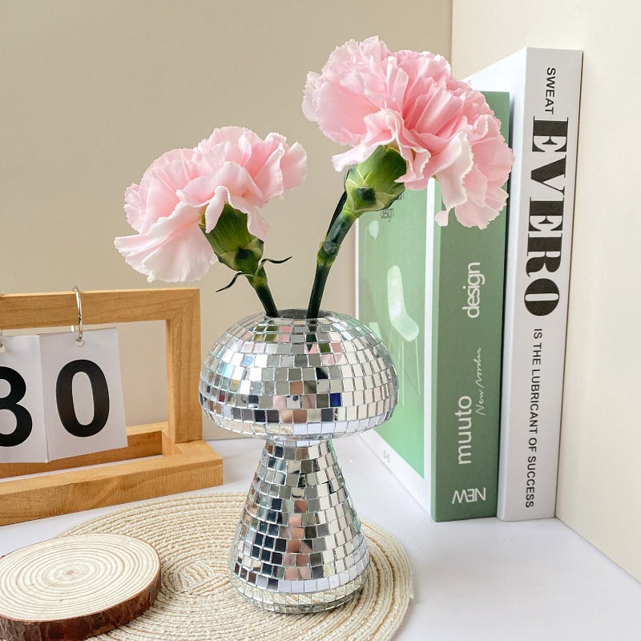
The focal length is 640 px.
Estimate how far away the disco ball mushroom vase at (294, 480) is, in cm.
47.1
